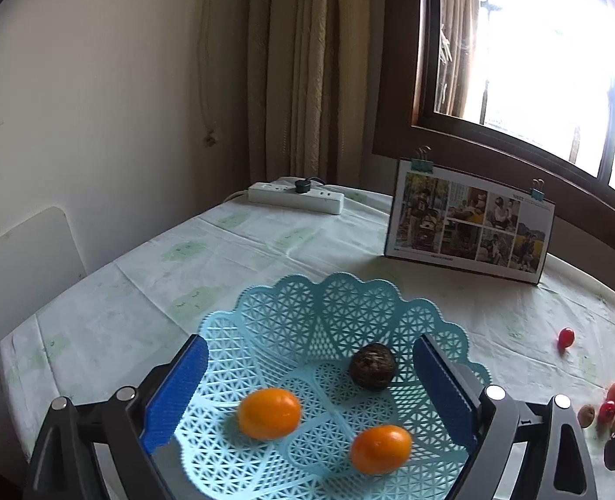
If I drew a straight line from the spot at (109, 282) to the spot at (366, 370), how long would it be, in m? 0.333 m
What's the z-distance of the spot at (109, 282) from the camera, in m? 0.289 m
From where this photo was taken, how far away is the spot at (366, 370), in m? 0.191 m
How far from the camera would you say the spot at (431, 360) is, in m? 0.090 m
